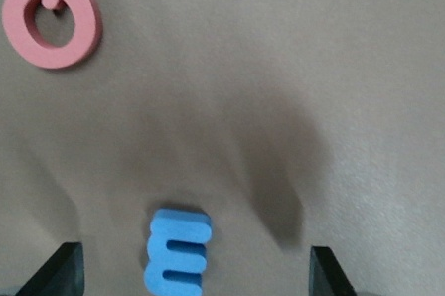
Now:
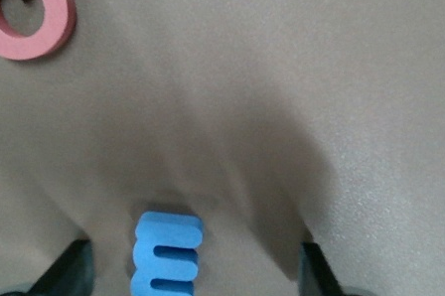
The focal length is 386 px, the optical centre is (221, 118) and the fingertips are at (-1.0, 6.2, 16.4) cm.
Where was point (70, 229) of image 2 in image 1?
[82, 221]
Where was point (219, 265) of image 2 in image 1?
[226, 259]
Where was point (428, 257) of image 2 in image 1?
[420, 258]
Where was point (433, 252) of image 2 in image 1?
[424, 254]
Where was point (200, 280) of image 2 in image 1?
[207, 273]
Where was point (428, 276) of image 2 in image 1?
[419, 275]
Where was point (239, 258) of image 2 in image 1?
[244, 254]
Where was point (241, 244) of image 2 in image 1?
[247, 241]
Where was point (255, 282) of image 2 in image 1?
[259, 276]
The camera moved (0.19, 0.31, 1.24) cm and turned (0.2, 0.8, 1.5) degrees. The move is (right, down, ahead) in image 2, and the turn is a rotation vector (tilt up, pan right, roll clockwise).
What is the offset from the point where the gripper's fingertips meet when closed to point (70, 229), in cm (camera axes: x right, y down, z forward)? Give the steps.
In image 1: (82, 221)
Lens distortion: small
Corrected for the turn = (82, 221) rotated by (-0.2, -0.8, -1.5) degrees = (79, 227)
Shift in x = 79 - 70 = 9 px, too small to triangulate
Depth ≈ 14.5 cm
Right of the camera = (x - centre x) · depth / focal length = (70 - 221) · 14.5 / 386 = -5.7 cm
Down from the camera = (y - centre y) · depth / focal length = (229 - 118) · 14.5 / 386 = 4.2 cm
From the fingertips = (right, down, depth) - fingertips = (-5.7, 4.2, 14.5) - (-1.0, 6.2, 16.4) = (-4.7, -2.0, -1.9) cm
Between the fingers? no
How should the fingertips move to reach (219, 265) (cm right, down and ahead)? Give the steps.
In image 1: (226, 259)
Lens distortion: small
Corrected for the turn = (226, 259) rotated by (-0.2, -0.8, -1.5) degrees = (224, 260)
Shift in x = 224 - 219 = 5 px, too small to triangulate
Depth ≈ 14.9 cm
Right of the camera = (x - centre x) · depth / focal length = (219 - 221) · 14.9 / 386 = -0.1 cm
Down from the camera = (y - centre y) · depth / focal length = (265 - 118) · 14.9 / 386 = 5.7 cm
From the fingertips = (right, down, depth) - fingertips = (-0.1, 5.7, 14.9) - (-1.0, 6.2, 16.4) = (0.9, -0.5, -1.5) cm
Between the fingers? yes
